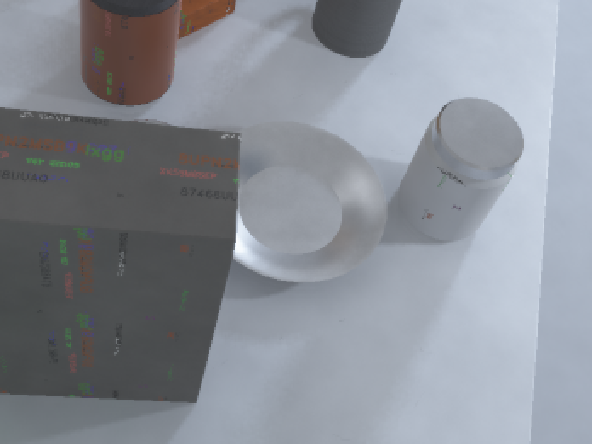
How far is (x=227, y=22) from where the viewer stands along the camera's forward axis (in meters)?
0.81

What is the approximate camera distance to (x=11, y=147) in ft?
1.46

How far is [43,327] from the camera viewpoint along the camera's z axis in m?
0.52

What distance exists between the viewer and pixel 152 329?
521 mm

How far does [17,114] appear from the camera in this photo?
1.494 feet

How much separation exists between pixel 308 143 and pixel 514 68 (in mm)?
236

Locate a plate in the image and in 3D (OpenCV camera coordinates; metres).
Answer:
(305, 203), at (0.007, -0.015, 0.714)

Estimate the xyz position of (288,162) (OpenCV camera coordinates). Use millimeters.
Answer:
(-6, -48, 731)

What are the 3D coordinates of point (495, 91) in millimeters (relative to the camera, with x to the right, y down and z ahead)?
(182, -119, 821)

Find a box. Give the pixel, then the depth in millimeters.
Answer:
(56, 249), 445 millimeters

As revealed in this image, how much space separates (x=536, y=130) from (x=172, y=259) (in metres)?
0.46

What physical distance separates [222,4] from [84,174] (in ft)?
1.26

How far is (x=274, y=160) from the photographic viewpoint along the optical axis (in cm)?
72.8

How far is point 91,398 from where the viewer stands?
0.61 m

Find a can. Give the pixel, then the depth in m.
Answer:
(128, 22), 0.654 m

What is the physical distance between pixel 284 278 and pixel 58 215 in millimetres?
253

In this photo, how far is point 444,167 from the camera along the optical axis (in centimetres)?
65.6
